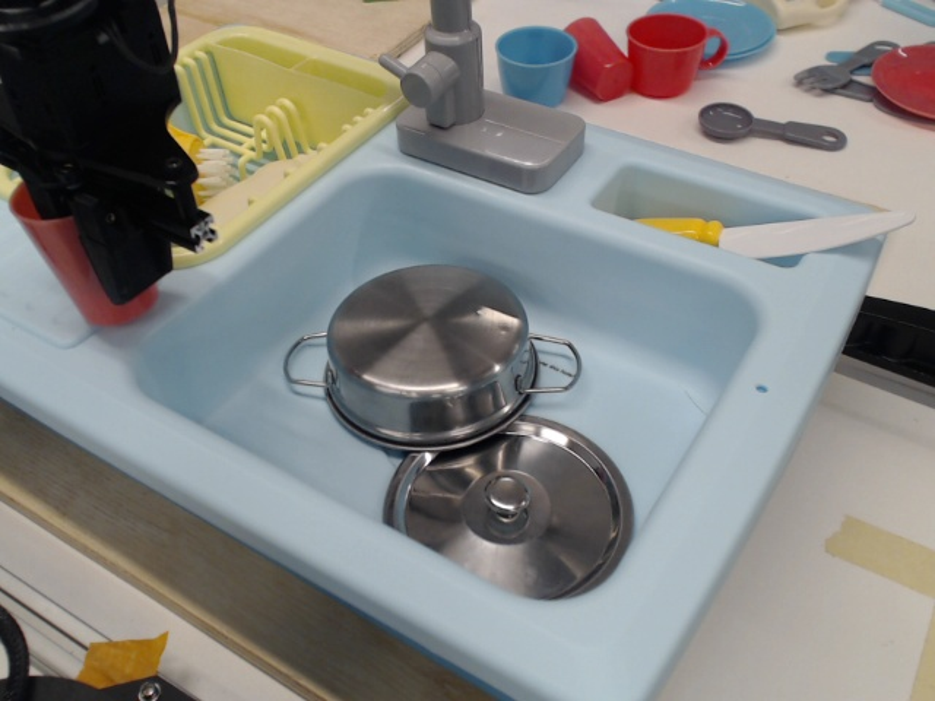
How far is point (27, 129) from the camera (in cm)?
27.8
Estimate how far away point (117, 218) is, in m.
0.29
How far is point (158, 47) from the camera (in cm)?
28.5
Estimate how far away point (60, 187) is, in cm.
30.2
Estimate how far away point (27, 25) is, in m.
0.24
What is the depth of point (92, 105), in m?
0.27
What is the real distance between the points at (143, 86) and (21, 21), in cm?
4.9
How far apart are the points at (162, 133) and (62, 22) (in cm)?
4.5
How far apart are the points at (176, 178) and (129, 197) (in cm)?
3.1
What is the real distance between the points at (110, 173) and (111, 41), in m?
0.04
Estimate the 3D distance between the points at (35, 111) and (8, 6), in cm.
3.5
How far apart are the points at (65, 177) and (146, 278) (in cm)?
4.5
